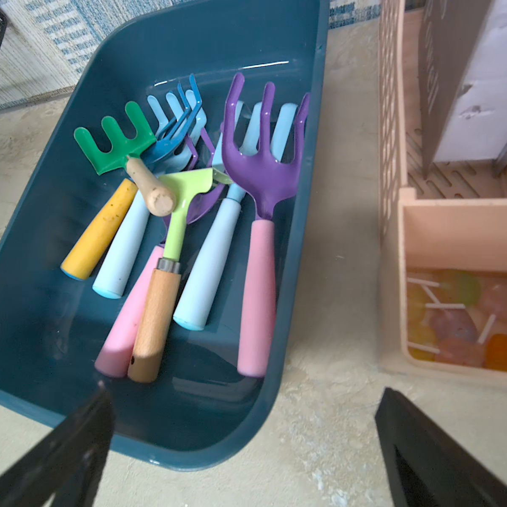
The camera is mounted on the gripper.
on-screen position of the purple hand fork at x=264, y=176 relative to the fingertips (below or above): above
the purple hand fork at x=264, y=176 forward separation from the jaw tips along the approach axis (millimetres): 174
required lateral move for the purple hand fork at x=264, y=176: right
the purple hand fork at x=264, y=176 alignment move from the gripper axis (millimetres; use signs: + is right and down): [12, -35]
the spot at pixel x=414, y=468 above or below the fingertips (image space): below
